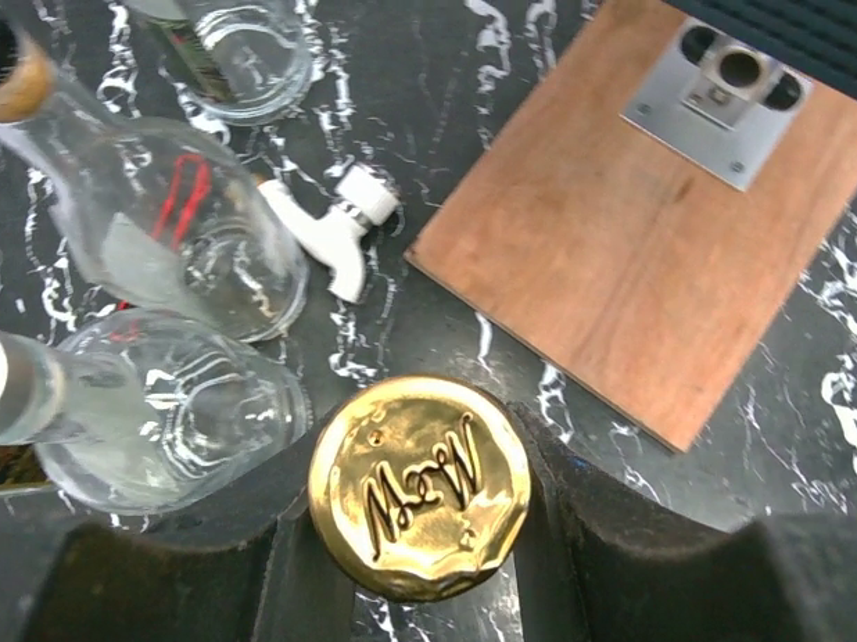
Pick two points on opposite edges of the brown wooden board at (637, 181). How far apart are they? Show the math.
Actual span: about 21.8 cm
Endpoints: (525, 102), (789, 289)
Span in pixels = sqrt((789 - 525)^2 + (289 - 102)^2) = 324 px
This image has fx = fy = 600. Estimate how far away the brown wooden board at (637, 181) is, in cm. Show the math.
Depth = focal length * actual span / span in pixels = 600 * 21.8 / 324 = 40.4 cm
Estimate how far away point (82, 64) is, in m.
0.443
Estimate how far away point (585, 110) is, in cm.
41.8
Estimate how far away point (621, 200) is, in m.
0.405
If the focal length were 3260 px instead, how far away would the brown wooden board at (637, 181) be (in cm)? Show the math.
Depth = focal length * actual span / span in pixels = 3260 * 21.8 / 324 = 219.3 cm
